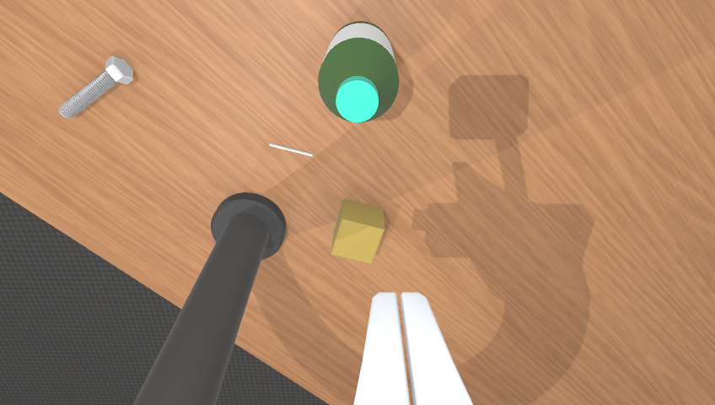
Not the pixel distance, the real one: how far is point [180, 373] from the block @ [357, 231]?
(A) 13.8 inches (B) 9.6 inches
B
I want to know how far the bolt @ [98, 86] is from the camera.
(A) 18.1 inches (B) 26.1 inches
A
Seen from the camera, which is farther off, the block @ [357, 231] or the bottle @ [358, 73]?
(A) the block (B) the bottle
A
